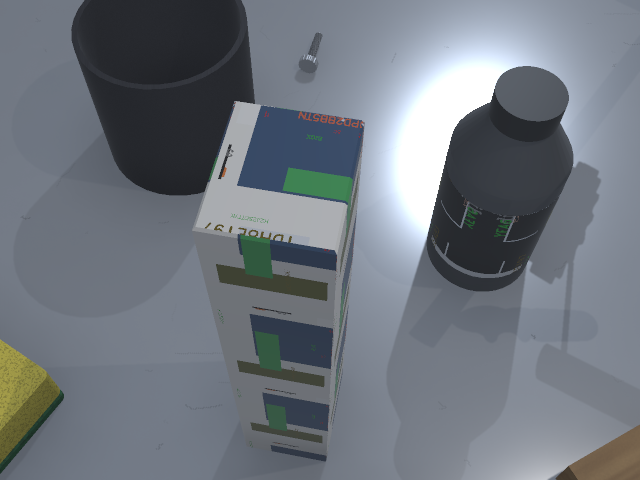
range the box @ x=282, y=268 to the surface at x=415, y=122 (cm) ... 28
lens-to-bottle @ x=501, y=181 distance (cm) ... 33
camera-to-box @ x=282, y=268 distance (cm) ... 20
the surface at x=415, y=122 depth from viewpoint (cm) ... 46
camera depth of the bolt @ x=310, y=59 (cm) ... 47
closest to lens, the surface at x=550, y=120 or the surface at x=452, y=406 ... surface at x=550, y=120
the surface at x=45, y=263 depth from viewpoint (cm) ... 41
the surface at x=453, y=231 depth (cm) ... 37
